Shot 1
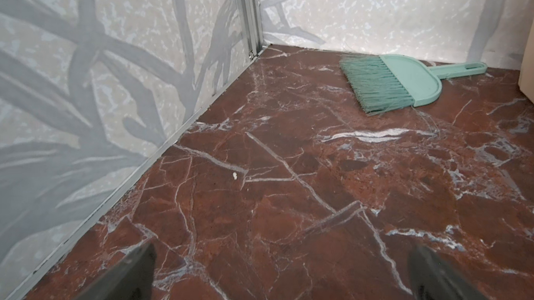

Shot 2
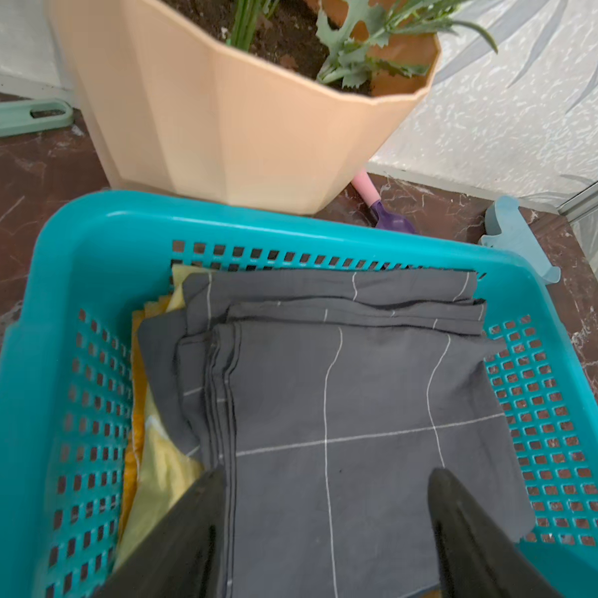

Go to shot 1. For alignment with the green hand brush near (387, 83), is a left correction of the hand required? No
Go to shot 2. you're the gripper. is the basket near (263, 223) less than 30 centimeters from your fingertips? Yes
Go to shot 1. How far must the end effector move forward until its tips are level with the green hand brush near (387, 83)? 27.0 centimeters
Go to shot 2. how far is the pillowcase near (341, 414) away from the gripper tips 12.6 centimeters
